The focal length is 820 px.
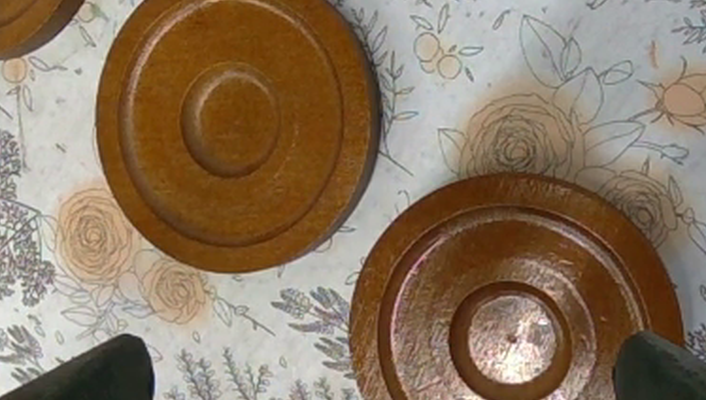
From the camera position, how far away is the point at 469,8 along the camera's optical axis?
274 mm

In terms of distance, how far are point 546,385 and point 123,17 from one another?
0.209m

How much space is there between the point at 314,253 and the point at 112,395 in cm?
17.1

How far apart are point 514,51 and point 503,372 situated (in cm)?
10.6

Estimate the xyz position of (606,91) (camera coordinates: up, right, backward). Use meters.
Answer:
(0.034, 0.081, -0.259)

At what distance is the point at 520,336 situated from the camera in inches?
10.36

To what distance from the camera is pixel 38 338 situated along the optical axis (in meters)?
0.344

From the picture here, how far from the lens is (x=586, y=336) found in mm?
254

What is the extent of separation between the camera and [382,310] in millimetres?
277

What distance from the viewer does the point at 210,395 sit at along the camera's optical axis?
1.033ft

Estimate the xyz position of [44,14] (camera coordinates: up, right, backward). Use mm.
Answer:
(71, -119, -325)

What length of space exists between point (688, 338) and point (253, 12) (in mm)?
182

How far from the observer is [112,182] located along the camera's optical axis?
31.3 cm

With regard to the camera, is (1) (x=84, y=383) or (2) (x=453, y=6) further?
(2) (x=453, y=6)

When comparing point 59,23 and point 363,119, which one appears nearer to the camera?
point 363,119

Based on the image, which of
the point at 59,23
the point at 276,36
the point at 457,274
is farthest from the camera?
the point at 59,23

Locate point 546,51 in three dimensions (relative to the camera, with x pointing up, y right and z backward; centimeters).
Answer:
(4.8, 6.3, -26.6)

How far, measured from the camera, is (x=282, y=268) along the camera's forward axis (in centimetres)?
30.2

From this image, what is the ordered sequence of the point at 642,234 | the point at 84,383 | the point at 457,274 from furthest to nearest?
the point at 457,274
the point at 642,234
the point at 84,383

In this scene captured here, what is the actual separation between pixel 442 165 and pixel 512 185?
0.028 meters

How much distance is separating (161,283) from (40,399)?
217 millimetres

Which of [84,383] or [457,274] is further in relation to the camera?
[457,274]

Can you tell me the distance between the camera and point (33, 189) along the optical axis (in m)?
0.342
